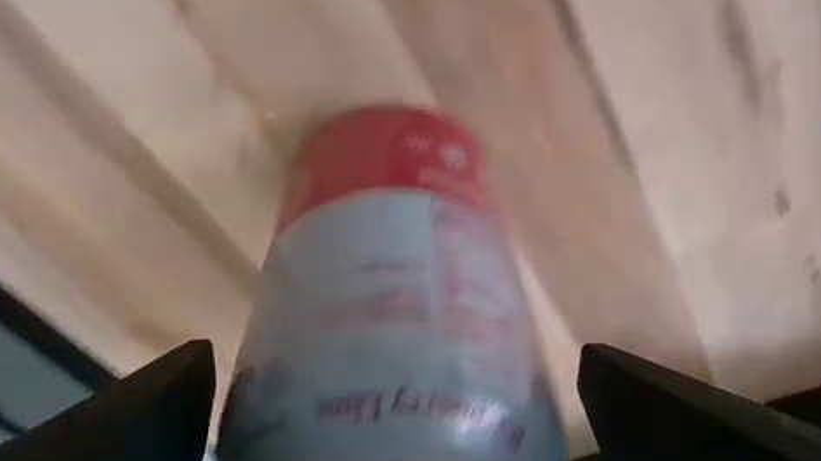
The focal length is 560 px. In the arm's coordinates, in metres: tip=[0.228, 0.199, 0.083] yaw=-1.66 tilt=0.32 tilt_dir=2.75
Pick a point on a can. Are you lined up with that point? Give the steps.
Can: at (391, 449)
Where the gripper would land: (412, 361)
Error right in the picture: about -0.003 m
Error up in the picture: about 0.014 m, ignoring height (the point only appears below the landing spot because of the viewpoint)
Picture right, in the arm's axes = (cos(yaw), sin(yaw)) = (cos(-1.66), sin(-1.66)) = (-0.089, -0.996)
Picture up, in the arm's axes = (-sin(yaw), cos(yaw)) = (0.996, -0.089)
Move = error right * picture right + error up * picture up = -0.003 * (-0.089, -0.996) + 0.014 * (0.996, -0.089) = (0.014, 0.002) m
New position = tip + move = (0.228, 0.199) + (0.014, 0.002) = (0.242, 0.201) m
Length of the move = sqrt(0.014^2 + 0.002^2) = 0.014 m
Lined up (within 0.02 m)? 0.014 < 0.02, so yes
